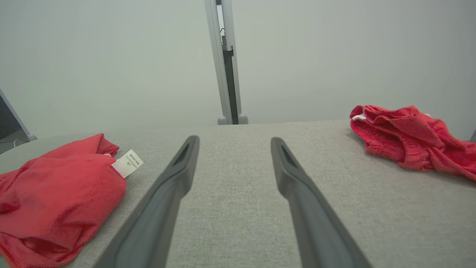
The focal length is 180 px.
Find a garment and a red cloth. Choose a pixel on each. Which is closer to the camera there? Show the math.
Garment: pixel (407, 137), depth ≈ 22.4 cm
Red cloth: pixel (61, 194), depth ≈ 17.7 cm
Depths: 17.7 < 22.4
Closer: red cloth
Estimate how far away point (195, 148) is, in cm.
9.7
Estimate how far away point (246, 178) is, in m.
0.245
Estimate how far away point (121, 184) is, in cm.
22.4
